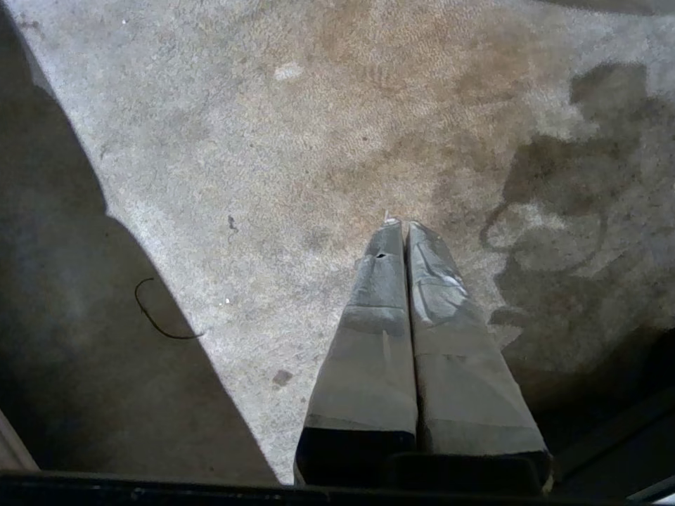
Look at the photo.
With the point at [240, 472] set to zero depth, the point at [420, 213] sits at -8.2 cm.
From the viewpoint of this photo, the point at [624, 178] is 46.1 cm away.
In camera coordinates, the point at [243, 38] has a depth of 46.8 cm.
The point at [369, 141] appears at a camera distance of 47.9 cm.
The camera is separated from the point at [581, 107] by 45.4 cm.
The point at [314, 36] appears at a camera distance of 46.2 cm.
